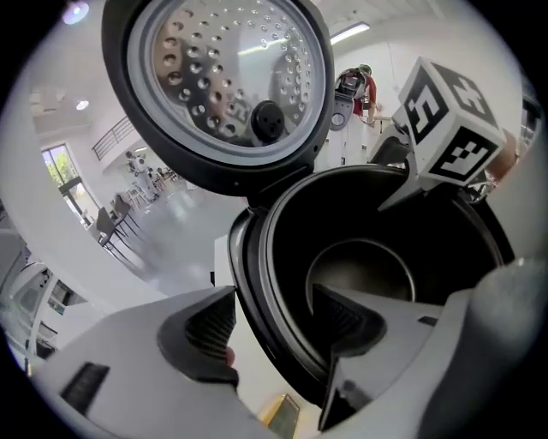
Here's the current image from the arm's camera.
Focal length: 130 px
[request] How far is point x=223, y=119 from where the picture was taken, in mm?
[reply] 95 millimeters.
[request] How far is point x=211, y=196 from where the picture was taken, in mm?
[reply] 2062 millimeters.
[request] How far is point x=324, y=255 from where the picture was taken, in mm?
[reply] 168 millimeters.
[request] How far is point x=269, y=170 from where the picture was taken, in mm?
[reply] 146 millimeters.
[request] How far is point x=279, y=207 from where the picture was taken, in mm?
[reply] 115 millimeters.
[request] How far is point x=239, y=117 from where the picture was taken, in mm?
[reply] 105 millimeters.
